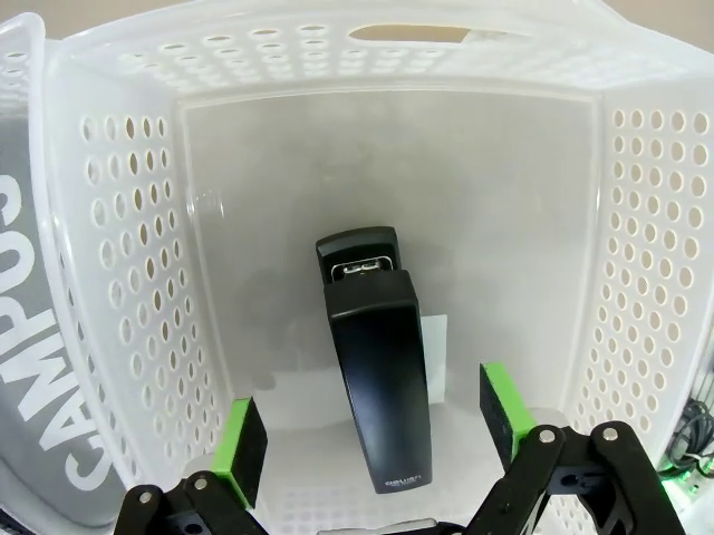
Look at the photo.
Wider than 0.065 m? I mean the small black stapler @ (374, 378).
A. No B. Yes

A

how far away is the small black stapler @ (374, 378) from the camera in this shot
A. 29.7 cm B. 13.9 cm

B

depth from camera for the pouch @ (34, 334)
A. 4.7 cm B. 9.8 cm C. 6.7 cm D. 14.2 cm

D

